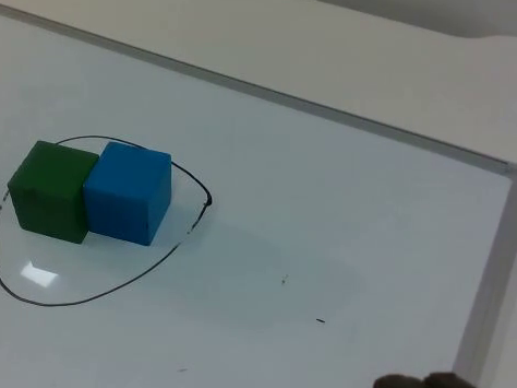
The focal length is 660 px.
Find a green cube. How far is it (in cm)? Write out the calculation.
Pixel: (45, 188)
Edge pixels: (41, 233), (61, 146)
Size in the image = √((61 - 41)² + (233 - 146)²) = 89 px
Physical size ≈ 6.6 cm
Distance from the camera = focal length · physical size / size in the image = 660 · 6.6 / 89 = 48.9 cm
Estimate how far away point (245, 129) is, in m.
0.58
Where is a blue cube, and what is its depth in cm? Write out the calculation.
Pixel: (128, 184)
Edge pixels: (116, 238), (138, 147)
Size in the image = √((138 - 116)² + (238 - 147)²) = 94 px
Physical size ≈ 6.8 cm
Distance from the camera = focal length · physical size / size in the image = 660 · 6.8 / 94 = 47.7 cm
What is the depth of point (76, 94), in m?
0.61
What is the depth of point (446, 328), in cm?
44.3
